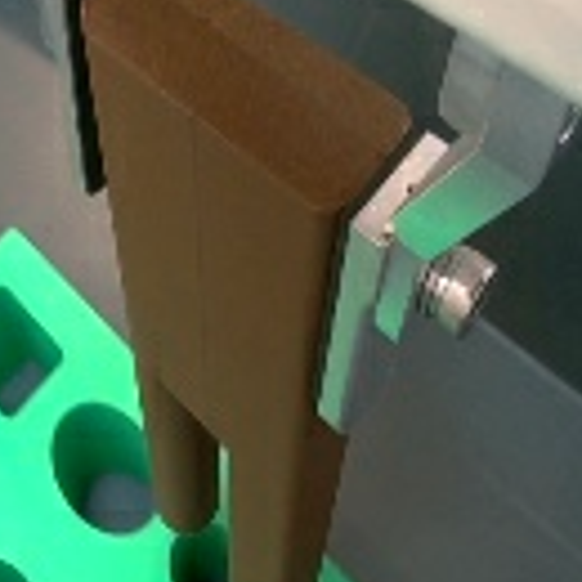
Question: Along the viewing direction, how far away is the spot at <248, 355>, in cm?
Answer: About 14 centimeters from the camera.

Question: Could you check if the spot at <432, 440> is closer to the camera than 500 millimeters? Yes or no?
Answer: Yes.

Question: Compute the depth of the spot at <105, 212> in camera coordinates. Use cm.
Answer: 41 centimeters.

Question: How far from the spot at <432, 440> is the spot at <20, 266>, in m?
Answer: Somewhere around 0.21 meters.

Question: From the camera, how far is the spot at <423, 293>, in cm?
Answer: About 12 centimeters from the camera.

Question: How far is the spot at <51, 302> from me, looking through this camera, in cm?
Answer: Looks like 32 centimeters.

